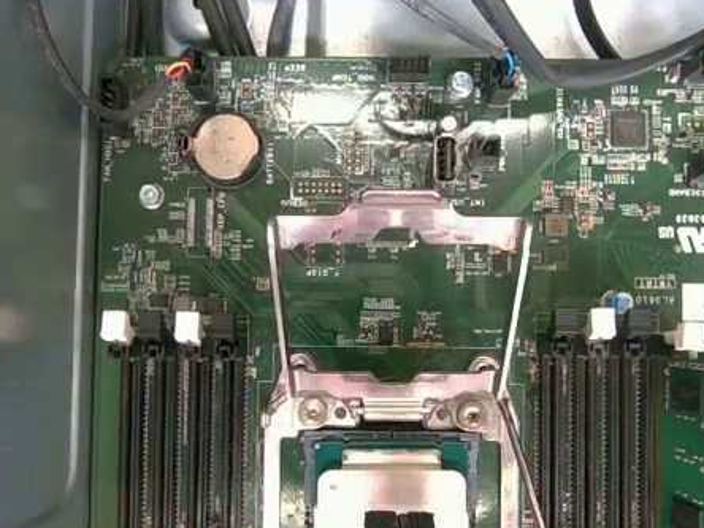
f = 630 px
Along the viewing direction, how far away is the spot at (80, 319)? 18.6 centimetres
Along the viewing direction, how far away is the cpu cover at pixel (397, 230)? 18.8 centimetres
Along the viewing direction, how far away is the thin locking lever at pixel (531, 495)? 18.1 centimetres
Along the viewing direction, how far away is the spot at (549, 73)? 17.6 centimetres
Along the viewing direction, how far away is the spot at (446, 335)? 18.8 centimetres
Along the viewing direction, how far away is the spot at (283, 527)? 18.2 centimetres
